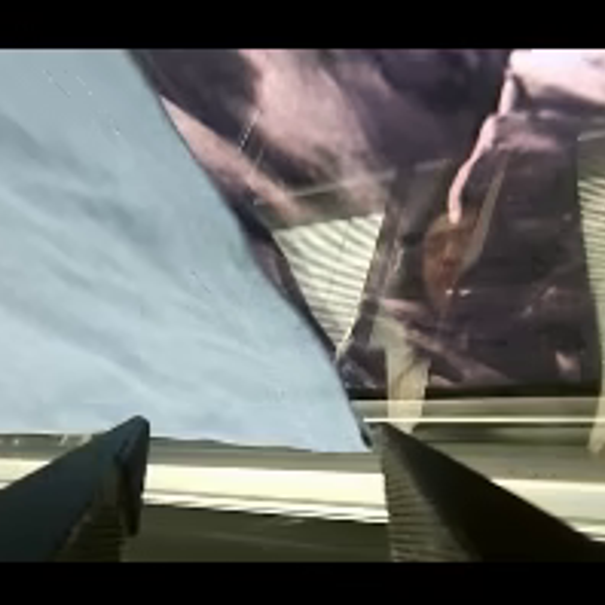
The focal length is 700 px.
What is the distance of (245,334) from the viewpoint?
24.1cm

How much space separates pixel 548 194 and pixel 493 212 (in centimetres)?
1.3

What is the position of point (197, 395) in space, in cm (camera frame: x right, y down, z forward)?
(-4.3, 3.8, 28.3)

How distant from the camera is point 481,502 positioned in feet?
0.40

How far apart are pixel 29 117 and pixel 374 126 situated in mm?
93

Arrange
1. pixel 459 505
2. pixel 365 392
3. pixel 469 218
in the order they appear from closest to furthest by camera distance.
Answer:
pixel 459 505 → pixel 469 218 → pixel 365 392

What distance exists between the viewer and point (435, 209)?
18.0cm

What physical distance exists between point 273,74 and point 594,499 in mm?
172

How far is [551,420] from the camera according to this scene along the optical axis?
9.33 inches

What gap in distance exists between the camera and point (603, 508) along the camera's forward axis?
239mm

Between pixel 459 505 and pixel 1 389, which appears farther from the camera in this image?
pixel 1 389

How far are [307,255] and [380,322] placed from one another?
0.111 ft

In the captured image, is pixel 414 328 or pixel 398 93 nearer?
pixel 398 93

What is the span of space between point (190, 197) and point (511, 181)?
8.4 centimetres

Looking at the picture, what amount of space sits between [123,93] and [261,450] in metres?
0.17

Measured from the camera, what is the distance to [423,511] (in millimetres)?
135

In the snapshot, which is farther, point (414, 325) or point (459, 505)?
point (414, 325)

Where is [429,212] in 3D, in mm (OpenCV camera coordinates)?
(32, -23, 181)

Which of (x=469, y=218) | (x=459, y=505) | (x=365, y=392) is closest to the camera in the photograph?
(x=459, y=505)

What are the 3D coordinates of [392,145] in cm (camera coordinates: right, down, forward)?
(2.1, -3.7, 16.8)

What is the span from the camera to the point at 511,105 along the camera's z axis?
15.4 cm

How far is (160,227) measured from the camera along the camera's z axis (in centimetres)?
20.9

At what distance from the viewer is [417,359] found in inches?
9.02
